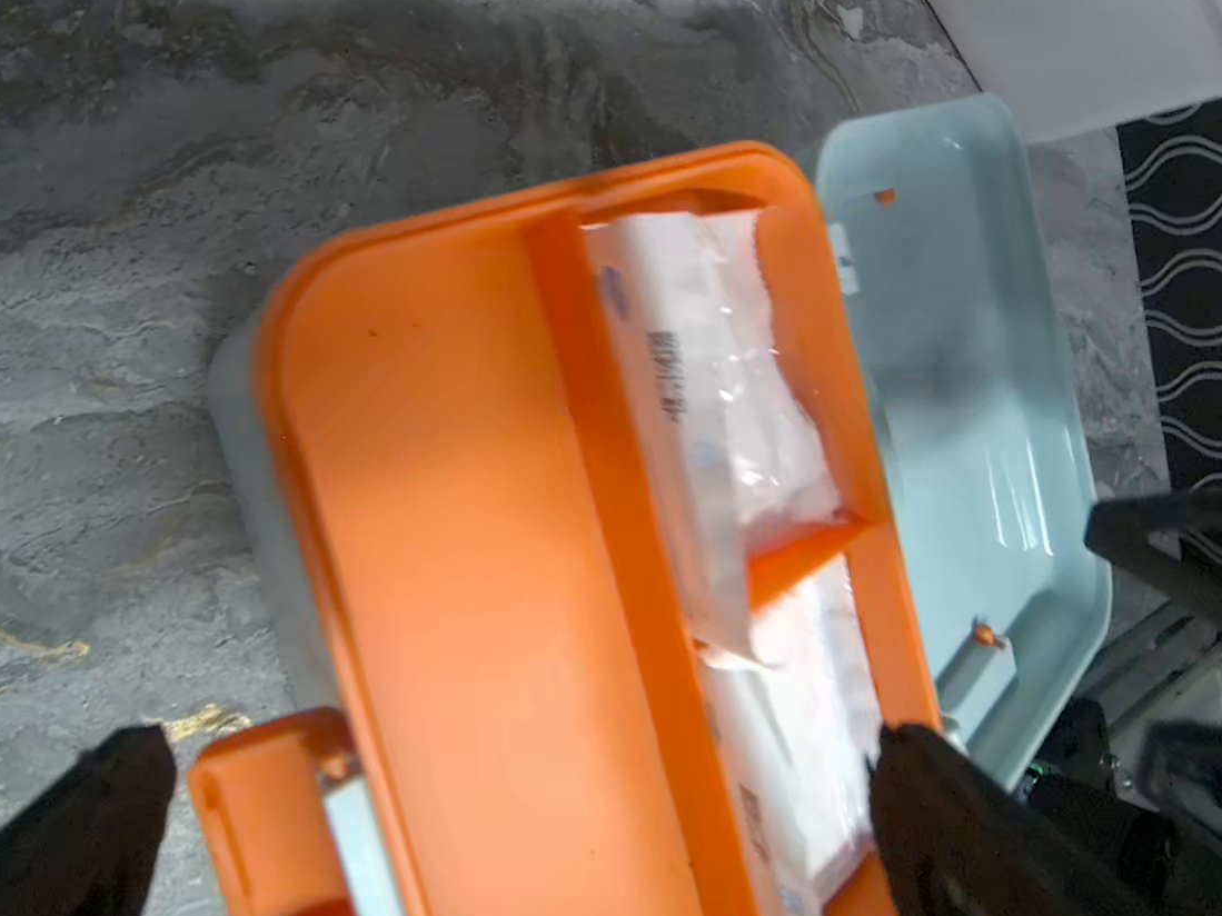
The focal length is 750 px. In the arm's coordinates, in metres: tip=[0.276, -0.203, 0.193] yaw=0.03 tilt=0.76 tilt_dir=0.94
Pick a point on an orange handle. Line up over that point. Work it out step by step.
Orange handle: pixel (260, 770)
Where the gripper would land: (350, 639)
Error right in the image ≈ -0.018 m
Error up in the image ≈ -0.022 m
Image right, in the arm's axes = (cos(yaw), sin(yaw)) = (cos(0.03), sin(0.03)) = (1.000, 0.030)
Image up, in the arm's axes = (-sin(yaw), cos(yaw)) = (-0.030, 1.000)
Move = error right * image right + error up * image up = -0.018 * (1.000, 0.030) + (-0.022) * (-0.030, 1.000) = (-0.017, -0.023) m
Goal = tip + move = (0.276, -0.203) + (-0.017, -0.023) = (0.259, -0.226) m
Length of the move = sqrt((-0.017)^2 + (-0.023)^2) = 0.029 m
Lined up before moving (within 0.02 m)? 0.029 >= 0.02, so no
